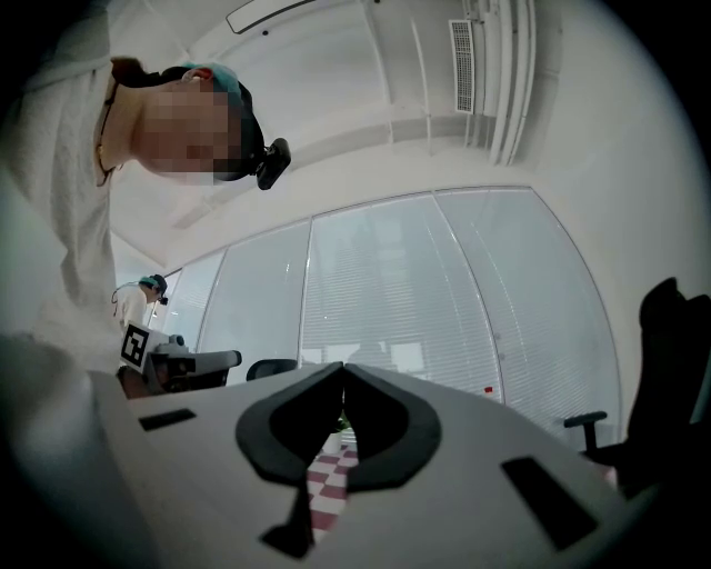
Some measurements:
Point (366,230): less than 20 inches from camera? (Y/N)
N
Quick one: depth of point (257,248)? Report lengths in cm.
It's 146.4 centimeters away.
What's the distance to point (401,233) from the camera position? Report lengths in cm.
It's about 113.8 centimeters away.
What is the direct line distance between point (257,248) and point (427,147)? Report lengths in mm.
Close to 2214 millimeters.
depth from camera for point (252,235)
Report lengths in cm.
Estimated at 156.9 centimeters.
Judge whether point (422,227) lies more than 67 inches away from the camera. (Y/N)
N
